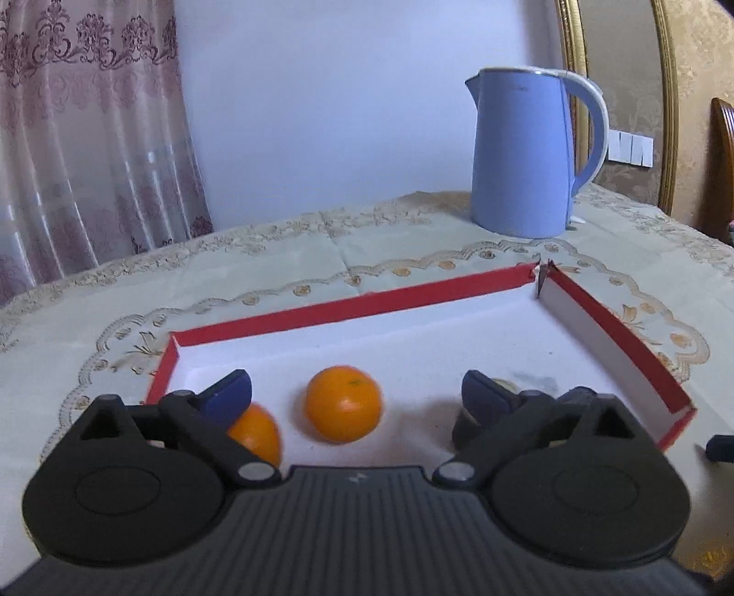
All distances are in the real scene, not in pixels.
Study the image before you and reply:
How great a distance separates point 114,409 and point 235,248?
41.3 cm

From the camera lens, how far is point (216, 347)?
0.244 meters

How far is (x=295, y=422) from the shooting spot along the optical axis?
19.8 centimetres

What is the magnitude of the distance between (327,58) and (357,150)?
1.038 ft

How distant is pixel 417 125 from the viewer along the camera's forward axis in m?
0.939

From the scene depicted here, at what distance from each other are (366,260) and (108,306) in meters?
0.338

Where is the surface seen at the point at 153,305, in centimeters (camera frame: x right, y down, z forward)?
(-23.7, 1.7, 34.7)

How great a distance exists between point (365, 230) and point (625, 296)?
346 mm

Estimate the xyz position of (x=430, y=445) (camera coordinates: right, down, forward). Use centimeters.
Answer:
(4.1, 8.7, 17.5)

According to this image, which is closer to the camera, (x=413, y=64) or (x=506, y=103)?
(x=506, y=103)

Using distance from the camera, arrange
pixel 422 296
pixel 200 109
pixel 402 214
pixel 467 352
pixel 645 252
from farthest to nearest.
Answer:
pixel 200 109
pixel 402 214
pixel 645 252
pixel 422 296
pixel 467 352

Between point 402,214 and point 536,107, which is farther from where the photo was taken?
point 402,214

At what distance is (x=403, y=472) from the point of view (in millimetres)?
60

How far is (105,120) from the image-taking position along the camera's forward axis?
28.02 inches

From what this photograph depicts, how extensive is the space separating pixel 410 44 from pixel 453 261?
2.645ft

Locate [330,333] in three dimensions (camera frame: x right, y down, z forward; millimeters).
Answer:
(-20, 33, 256)

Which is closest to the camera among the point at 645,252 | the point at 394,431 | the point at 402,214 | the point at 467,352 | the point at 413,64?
the point at 394,431

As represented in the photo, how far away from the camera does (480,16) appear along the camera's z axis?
696 mm

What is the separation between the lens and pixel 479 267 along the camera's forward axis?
1.153 ft

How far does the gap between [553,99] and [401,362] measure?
381 mm

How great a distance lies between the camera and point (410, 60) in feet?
2.716

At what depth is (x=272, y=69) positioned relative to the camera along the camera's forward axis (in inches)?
35.44
